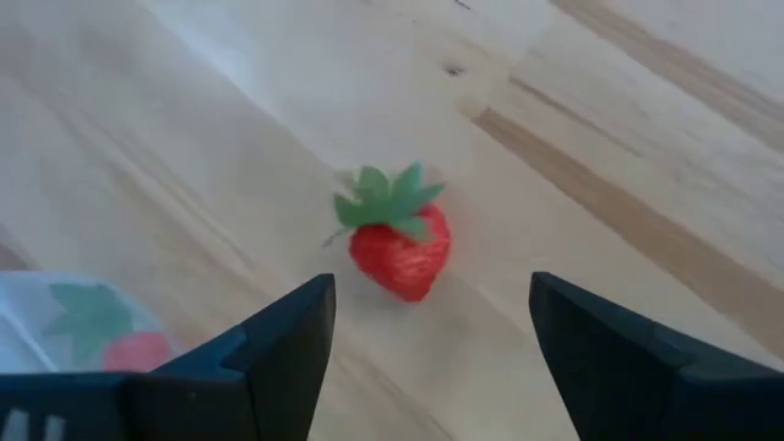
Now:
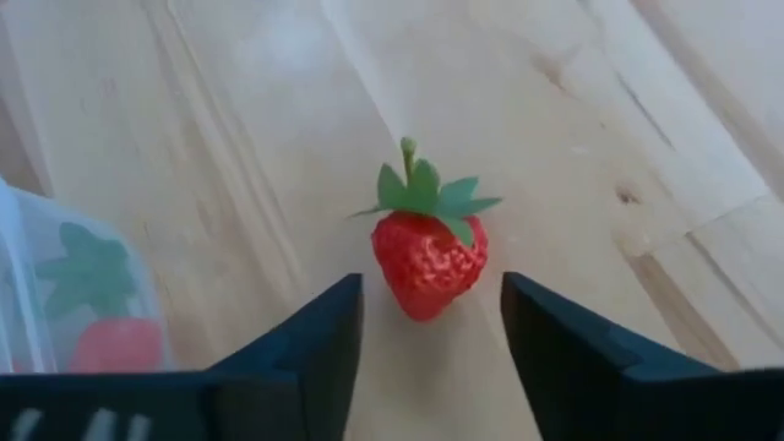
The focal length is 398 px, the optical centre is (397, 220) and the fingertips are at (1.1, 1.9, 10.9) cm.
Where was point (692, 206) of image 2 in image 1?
[504, 52]
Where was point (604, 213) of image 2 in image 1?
[442, 91]
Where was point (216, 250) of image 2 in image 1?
[187, 269]
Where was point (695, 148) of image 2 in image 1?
[489, 4]
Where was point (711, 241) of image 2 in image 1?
[527, 75]
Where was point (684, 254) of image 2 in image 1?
[511, 94]
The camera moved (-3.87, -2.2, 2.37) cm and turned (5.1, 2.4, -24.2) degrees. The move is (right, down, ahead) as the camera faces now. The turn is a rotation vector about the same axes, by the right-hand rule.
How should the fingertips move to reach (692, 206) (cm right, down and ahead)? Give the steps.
In image 1: (504, 52)
Lens distortion: small
Corrected for the turn = (504, 52) rotated by (-5.1, -2.4, 24.2) degrees = (534, 145)
Disparity in x = 534 - 692 = -158 px
Pixels from centre = 534 - 397 = 137 px
Depth = (focal length * move right - pixels from centre * move ahead) / disparity = (398 * (-3.87) - 137 * 2.37) / (-158) = (-1540.26 - 324.69) / (-158) = -1864.95 / (-158) = 11.8 cm
Right of the camera ~ 8.9 cm
Down from the camera ~ -0.4 cm
From the fingertips = (right, down, depth) - fingertips = (8.9, -0.4, 11.8) - (1.1, 1.9, 10.9) = (7.8, -2.3, 0.9) cm
Between the fingers? no
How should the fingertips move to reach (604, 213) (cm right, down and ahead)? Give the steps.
In image 1: (442, 91)
Lens distortion: small
Corrected for the turn = (442, 91) rotated by (-5.1, -2.4, 24.2) degrees = (465, 154)
Disparity in x = 465 - 604 = -139 px
Pixels from centre = 465 - 397 = 68 px
Depth = (focal length * move right - pixels from centre * move ahead) / disparity = (398 * (-3.87) - 68 * 2.37) / (-139) = (-1540.26 - 161.16) / (-139) = -1701.42 / (-139) = 12.2 cm
Right of the camera = (x - centre x) * depth / focal length = (604 - 397) * 12.2 / 398 = 6.3 cm
Down from the camera = (y - centre y) * depth / focal length = (213 - 220) * 12.2 / 398 = -0.2 cm
From the fingertips = (right, down, depth) - fingertips = (6.3, -0.2, 12.2) - (1.1, 1.9, 10.9) = (5.2, -2.1, 1.3) cm
Between the fingers? no
